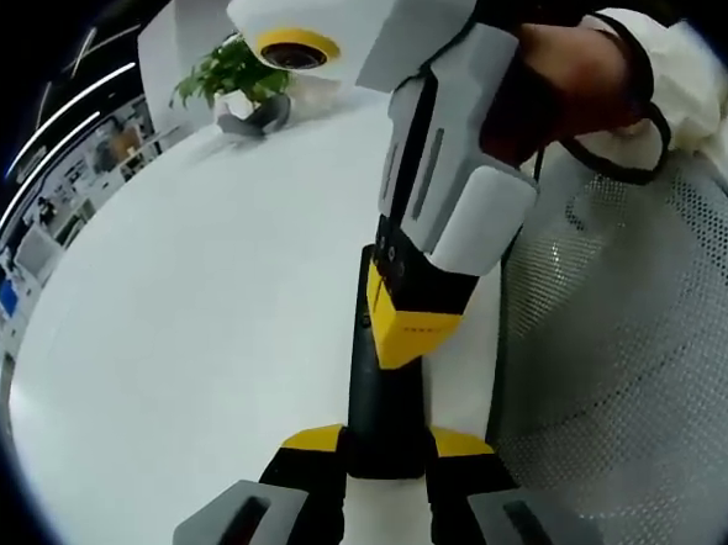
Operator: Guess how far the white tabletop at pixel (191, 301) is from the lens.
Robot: 194 millimetres.
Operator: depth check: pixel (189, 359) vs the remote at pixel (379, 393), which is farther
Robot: Pixel (189, 359).
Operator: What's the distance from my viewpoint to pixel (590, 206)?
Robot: 133 millimetres.
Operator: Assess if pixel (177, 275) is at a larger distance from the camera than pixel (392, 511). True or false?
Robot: True.
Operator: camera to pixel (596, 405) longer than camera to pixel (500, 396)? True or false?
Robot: False.
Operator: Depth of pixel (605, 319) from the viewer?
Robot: 100 millimetres.
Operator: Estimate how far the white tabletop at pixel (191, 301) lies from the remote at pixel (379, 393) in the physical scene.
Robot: 182 millimetres.
